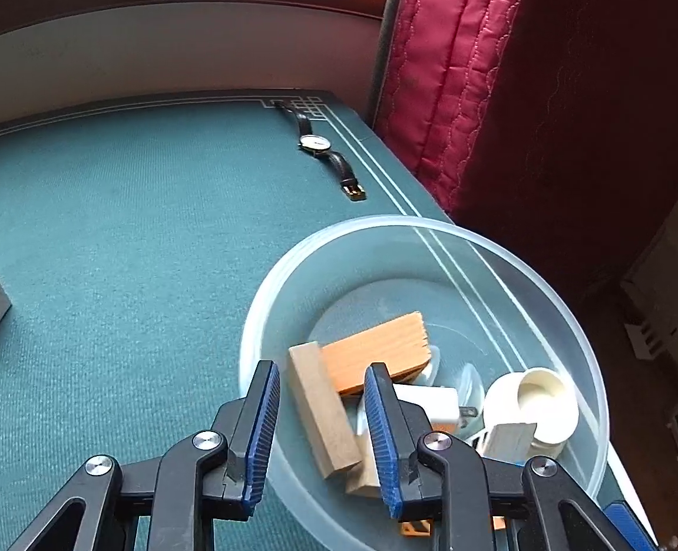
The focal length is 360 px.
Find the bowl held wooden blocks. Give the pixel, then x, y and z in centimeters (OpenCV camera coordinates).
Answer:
(318, 408), at (-0.8, 5.8, 14.9)

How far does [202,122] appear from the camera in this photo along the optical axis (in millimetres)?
340

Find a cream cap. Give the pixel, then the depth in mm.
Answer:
(536, 402), 194 mm

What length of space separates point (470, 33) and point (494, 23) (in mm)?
32

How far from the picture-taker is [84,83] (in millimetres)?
312

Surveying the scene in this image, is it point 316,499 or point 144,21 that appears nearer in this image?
point 316,499

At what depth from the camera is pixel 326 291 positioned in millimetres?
221

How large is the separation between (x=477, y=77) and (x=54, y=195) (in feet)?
1.240

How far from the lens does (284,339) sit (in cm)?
18.6

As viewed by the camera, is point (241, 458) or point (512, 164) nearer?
point (241, 458)

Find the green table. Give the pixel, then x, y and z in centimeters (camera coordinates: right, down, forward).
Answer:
[112,231], at (-15.9, -3.2, 21.8)

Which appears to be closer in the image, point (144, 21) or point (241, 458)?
point (241, 458)

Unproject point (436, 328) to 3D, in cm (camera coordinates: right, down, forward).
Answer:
(6.4, 3.5, 23.1)

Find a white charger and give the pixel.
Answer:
[427,399]

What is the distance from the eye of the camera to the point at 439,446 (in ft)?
0.257

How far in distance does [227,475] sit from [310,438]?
9.0cm

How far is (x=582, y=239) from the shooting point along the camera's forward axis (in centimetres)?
53.2

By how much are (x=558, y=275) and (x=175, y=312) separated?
654 millimetres

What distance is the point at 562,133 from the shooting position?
1.015ft

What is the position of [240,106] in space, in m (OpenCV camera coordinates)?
(-0.113, -0.200, 0.382)

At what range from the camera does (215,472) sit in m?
0.066
